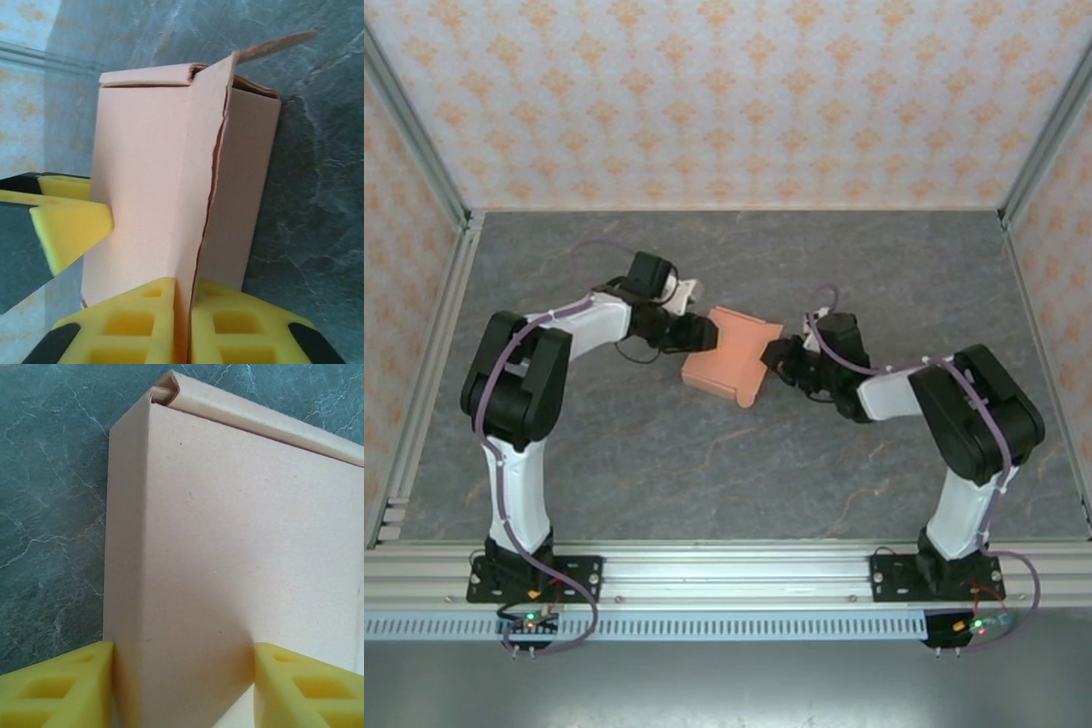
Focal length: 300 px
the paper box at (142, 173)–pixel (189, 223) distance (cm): 4.8
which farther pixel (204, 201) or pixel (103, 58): pixel (103, 58)
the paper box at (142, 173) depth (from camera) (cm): 12.9
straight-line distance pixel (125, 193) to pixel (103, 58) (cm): 20.9
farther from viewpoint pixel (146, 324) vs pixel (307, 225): pixel (307, 225)
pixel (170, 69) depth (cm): 10.9
